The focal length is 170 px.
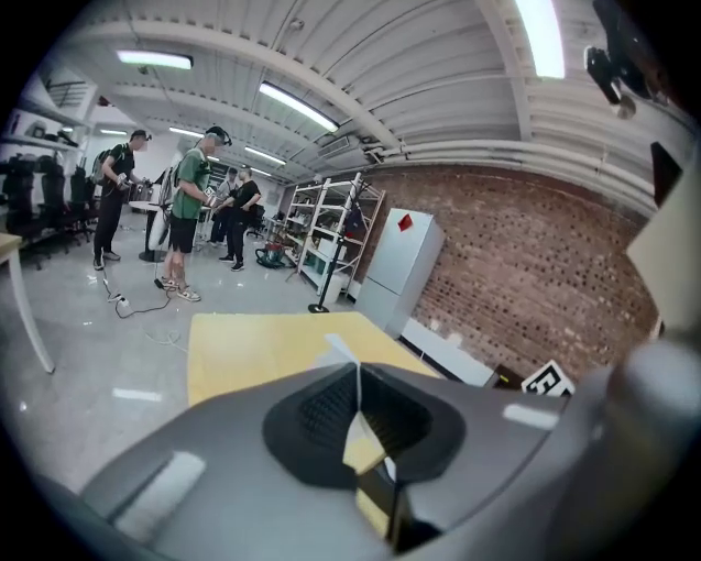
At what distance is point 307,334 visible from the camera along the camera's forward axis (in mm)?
457

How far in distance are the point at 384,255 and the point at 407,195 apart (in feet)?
4.27

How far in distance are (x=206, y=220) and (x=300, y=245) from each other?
2.35 meters

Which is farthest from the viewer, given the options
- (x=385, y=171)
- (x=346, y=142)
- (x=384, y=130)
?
(x=385, y=171)

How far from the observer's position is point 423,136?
1.90 metres

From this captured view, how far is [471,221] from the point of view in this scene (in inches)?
63.67

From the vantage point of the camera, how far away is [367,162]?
281.4cm

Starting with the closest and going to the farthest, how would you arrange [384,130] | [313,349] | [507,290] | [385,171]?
[313,349], [507,290], [384,130], [385,171]

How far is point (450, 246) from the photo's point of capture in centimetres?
179.2

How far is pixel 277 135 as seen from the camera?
2.97 m

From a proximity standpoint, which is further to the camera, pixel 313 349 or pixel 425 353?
pixel 425 353

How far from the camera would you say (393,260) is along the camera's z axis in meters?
1.68

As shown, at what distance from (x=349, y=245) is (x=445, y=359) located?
2393 mm

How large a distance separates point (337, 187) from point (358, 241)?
108.1cm

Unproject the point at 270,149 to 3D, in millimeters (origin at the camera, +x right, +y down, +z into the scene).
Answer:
(-2299, -3741, 3732)

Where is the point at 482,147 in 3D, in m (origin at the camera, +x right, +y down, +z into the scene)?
(1.463, -1.484, 1.242)

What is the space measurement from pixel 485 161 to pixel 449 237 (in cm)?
103.4

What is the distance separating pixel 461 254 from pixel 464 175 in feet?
3.55

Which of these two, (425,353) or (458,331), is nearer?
(458,331)

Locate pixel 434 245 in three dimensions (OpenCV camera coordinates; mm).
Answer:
(909, -378, 1672)

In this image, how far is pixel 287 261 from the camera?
3734mm

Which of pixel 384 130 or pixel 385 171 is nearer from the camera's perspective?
pixel 384 130

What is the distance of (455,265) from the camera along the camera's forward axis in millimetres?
1740
